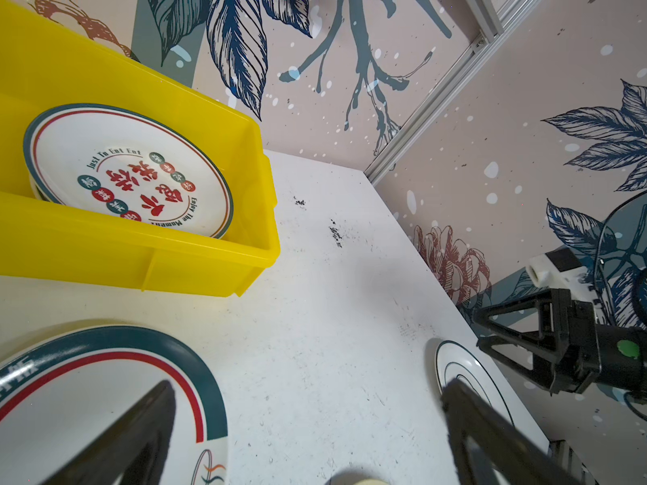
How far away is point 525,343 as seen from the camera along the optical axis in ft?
0.94

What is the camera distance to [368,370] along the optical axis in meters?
0.39

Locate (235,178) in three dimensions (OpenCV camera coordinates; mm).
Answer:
(-128, -87, 386)

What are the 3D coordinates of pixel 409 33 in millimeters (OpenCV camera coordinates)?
(172, -395, 554)

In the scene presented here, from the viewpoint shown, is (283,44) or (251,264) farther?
(283,44)

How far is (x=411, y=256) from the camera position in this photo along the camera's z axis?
2.242 feet

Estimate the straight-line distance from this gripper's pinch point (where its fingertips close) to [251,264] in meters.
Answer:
0.17

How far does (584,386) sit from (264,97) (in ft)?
1.93

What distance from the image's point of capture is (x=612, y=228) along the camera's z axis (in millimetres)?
527

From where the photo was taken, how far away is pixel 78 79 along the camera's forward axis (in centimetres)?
29.5

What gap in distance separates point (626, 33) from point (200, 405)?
84.2 centimetres

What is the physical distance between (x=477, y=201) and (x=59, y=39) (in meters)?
0.78

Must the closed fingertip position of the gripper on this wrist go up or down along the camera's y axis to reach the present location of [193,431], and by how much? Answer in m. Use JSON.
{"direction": "down", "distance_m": 0.097}

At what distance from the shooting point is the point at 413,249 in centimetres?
71.3

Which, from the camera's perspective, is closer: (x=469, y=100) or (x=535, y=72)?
(x=535, y=72)

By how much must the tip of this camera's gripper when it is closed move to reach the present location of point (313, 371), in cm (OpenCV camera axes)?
(-0.7, 9.7, 23.9)

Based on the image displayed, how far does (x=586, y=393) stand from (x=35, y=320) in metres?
0.86

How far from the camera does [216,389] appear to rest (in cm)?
24.1

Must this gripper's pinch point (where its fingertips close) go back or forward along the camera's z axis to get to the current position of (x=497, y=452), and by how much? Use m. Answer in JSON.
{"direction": "back", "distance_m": 0.023}

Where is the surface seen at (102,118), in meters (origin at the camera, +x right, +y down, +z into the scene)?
(-0.251, -0.132, 0.292)

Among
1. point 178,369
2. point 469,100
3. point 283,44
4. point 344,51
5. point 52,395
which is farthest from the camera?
point 469,100

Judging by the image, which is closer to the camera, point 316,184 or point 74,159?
point 74,159

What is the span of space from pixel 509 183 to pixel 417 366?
44.3 cm

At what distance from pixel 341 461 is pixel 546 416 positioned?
58.1 centimetres

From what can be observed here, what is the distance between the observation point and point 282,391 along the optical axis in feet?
0.97

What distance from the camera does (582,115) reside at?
0.55m

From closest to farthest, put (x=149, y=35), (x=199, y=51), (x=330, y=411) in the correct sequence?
(x=330, y=411), (x=149, y=35), (x=199, y=51)
